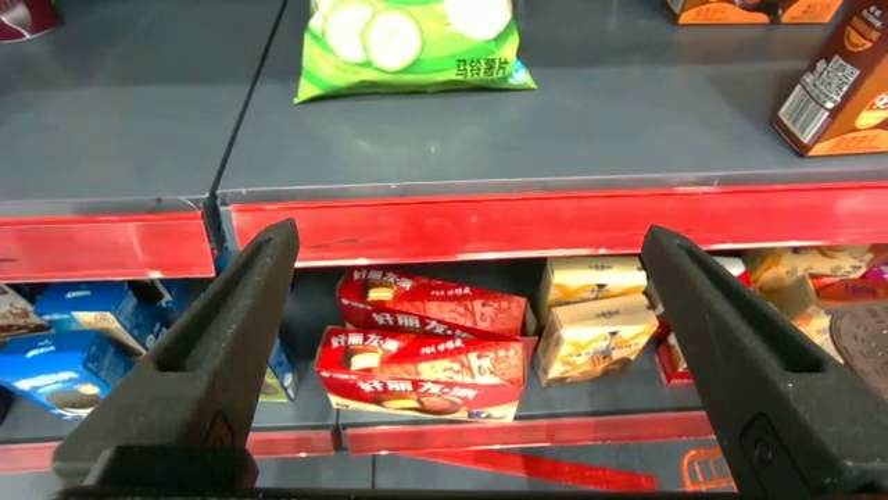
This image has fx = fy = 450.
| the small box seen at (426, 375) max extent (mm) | 234 |
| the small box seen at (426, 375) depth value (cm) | 49.8 |
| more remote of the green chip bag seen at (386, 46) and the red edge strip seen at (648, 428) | red edge strip |
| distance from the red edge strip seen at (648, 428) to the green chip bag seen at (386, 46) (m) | 0.580 |
